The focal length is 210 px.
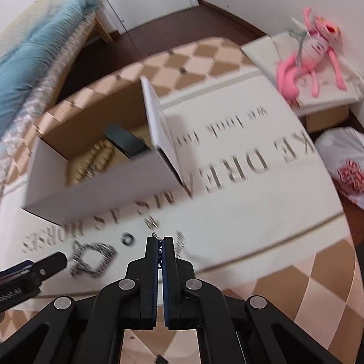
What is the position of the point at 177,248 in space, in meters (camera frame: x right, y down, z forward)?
(-0.003, 0.064, 0.194)

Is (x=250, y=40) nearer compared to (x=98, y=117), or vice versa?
(x=98, y=117)

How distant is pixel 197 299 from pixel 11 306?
137mm

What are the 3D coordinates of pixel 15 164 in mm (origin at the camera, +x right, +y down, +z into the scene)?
(-398, -47, 379)

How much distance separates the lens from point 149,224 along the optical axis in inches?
8.39

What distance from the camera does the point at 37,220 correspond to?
26.8cm

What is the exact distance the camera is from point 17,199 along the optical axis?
0.314 meters

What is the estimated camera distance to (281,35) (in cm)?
64.1

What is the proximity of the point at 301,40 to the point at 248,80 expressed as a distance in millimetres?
566

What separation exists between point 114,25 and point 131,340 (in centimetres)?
250.1

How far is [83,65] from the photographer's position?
1642 millimetres

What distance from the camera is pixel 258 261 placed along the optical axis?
0.548ft

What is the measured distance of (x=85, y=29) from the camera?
1072mm

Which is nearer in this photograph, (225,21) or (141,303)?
(141,303)

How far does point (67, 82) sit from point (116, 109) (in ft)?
6.116

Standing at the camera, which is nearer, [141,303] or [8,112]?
[141,303]

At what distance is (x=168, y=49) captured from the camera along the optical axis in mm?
1265
